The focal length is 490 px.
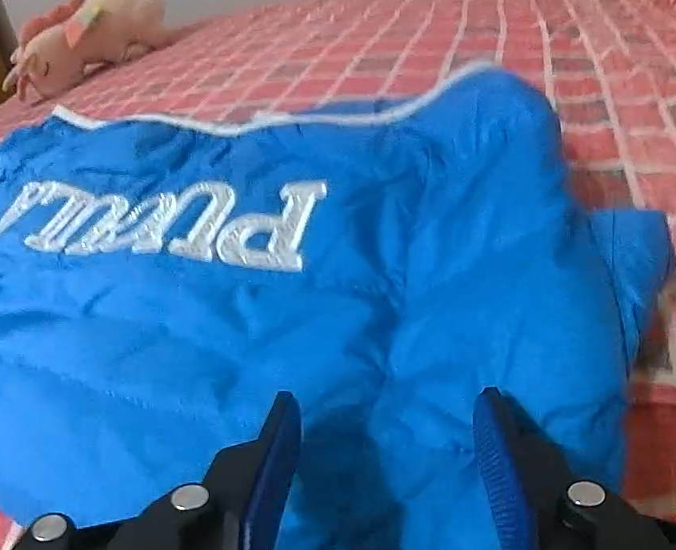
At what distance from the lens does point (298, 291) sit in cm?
18.0

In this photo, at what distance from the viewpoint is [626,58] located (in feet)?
1.254

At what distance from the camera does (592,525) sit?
2.48 inches

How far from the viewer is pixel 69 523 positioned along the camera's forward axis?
0.067m

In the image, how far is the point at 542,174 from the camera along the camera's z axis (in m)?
0.172

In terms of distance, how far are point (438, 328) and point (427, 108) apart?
0.135 m

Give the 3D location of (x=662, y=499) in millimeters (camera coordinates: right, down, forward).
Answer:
(110, 79, 130)

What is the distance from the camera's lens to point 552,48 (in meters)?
0.417

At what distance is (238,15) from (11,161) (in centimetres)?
61.5

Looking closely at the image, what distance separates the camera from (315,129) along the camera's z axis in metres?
0.258

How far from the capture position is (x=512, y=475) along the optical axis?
0.081m

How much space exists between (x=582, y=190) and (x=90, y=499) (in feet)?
0.915

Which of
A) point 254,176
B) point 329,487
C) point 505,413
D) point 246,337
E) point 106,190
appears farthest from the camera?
point 106,190

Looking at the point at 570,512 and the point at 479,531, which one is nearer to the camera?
the point at 570,512

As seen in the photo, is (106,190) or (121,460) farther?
(106,190)

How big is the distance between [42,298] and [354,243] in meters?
0.153

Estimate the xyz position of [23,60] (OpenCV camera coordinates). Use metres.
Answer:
(-0.543, -0.357, 0.651)

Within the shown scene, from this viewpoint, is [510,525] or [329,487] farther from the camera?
[329,487]

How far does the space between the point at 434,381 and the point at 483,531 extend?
48mm

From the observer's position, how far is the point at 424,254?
0.596 ft

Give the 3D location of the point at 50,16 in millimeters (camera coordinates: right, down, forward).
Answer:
(-513, -442, 661)

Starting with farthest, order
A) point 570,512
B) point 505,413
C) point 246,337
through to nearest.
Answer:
1. point 246,337
2. point 505,413
3. point 570,512

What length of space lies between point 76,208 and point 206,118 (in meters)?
0.212
